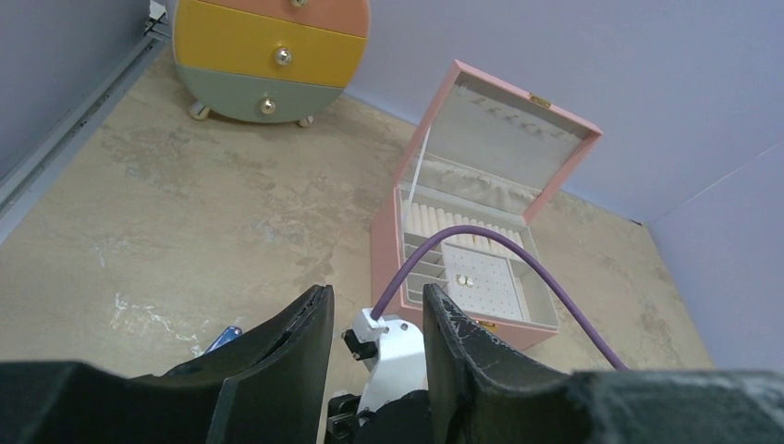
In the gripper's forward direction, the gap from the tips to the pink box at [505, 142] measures 13.9 inches.
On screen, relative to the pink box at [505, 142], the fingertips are lower.
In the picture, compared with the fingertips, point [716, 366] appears lower.
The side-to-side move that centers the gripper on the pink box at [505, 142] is 5.9 inches to the right.
